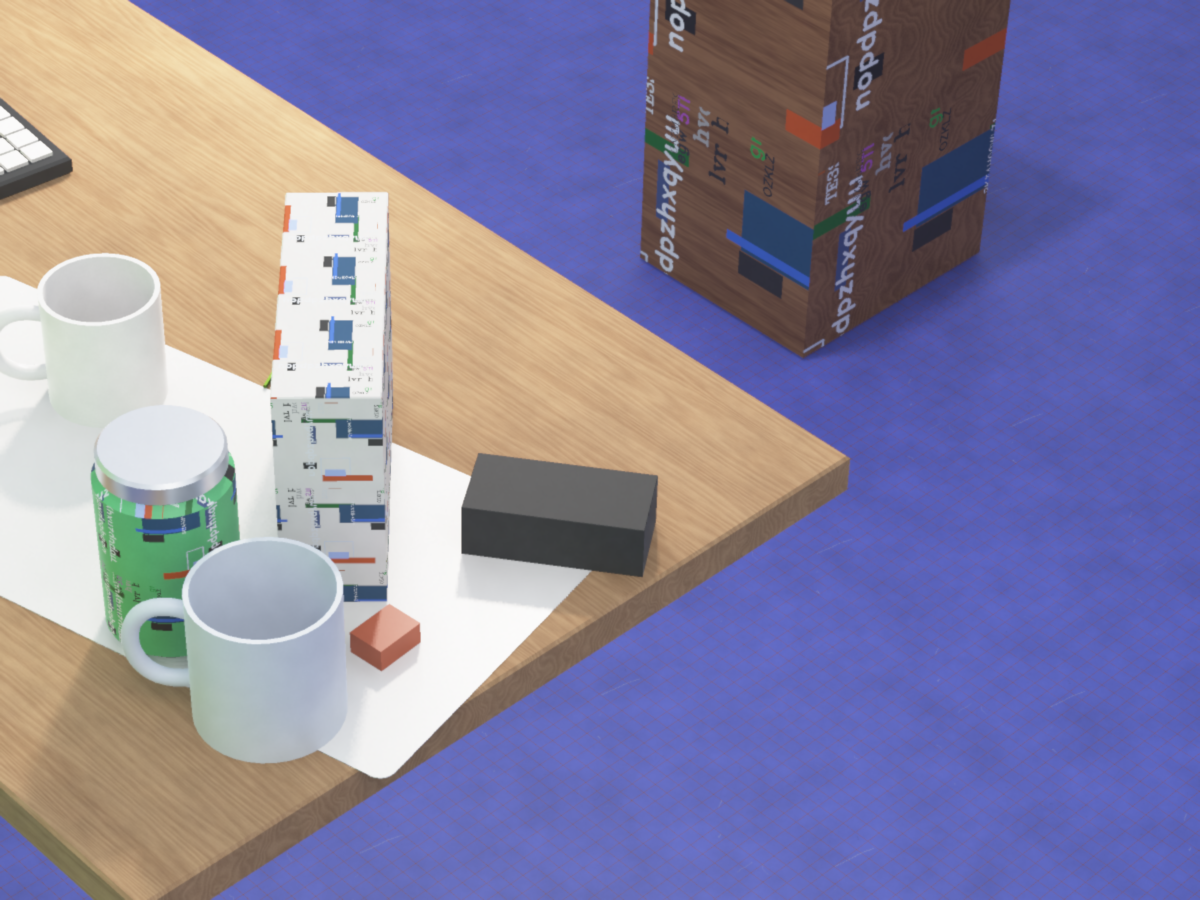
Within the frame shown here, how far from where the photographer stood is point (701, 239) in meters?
3.48

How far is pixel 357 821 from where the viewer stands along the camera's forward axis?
2.88 meters

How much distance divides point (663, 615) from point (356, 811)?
1.335ft

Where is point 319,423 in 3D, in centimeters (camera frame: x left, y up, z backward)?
(15.6, 1.5, -170.1)

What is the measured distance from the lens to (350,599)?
5.854ft

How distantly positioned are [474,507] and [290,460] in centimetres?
13.2

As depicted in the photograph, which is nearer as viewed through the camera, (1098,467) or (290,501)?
(290,501)

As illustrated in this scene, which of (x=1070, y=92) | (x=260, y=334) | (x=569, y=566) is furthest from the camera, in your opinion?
(x=1070, y=92)

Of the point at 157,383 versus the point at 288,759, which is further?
the point at 157,383

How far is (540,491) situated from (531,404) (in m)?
0.14

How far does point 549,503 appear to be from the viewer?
70.97 inches

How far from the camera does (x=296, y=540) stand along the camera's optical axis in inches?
69.07

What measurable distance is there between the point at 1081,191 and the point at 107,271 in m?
2.02

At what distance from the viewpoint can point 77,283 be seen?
1918mm

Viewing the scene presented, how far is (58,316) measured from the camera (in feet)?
6.11

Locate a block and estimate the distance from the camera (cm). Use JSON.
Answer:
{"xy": [559, 514], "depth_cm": 179.5}

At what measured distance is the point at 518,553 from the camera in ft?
5.95

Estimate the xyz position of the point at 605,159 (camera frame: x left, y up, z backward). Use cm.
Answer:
(-0.7, 35.5, -374.9)
